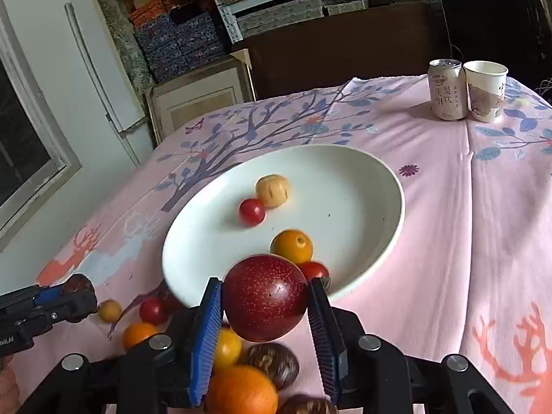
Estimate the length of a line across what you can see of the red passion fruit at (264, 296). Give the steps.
Physical span ≈ 3.7 cm
Edge pixels: (263, 253), (267, 341)
Apparent span = √((267 - 263)² + (341 - 253)²) = 88 px
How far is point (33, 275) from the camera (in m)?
0.998
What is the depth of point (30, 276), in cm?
98.8
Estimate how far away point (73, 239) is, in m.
0.483
